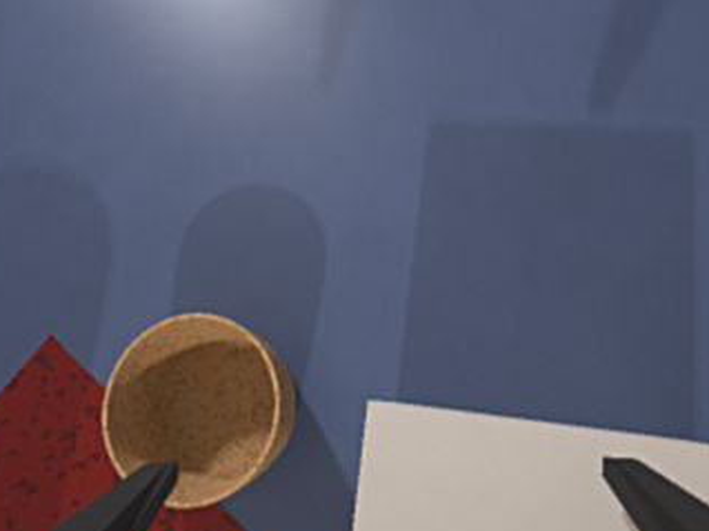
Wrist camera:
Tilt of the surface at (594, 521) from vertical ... 90 deg
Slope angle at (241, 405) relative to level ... 0 deg
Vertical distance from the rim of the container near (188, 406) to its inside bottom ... 3 centimeters
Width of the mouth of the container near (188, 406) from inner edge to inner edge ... 5 centimeters
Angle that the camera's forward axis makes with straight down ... 16 deg
